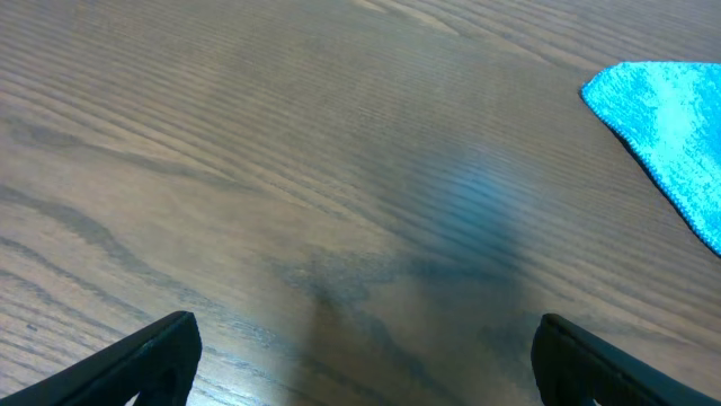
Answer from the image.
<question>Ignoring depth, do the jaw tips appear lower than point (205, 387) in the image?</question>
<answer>No.</answer>
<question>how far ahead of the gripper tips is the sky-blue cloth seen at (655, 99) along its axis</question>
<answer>Around 20.4 centimetres forward.</answer>
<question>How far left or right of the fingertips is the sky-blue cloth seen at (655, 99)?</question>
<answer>Roughly 21.5 centimetres to the right.</answer>
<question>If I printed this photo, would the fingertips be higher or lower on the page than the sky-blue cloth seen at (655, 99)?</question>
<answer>The fingertips are lower in the photo.</answer>
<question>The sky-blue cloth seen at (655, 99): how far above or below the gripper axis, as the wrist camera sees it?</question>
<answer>Target offset 2.3 centimetres up.</answer>
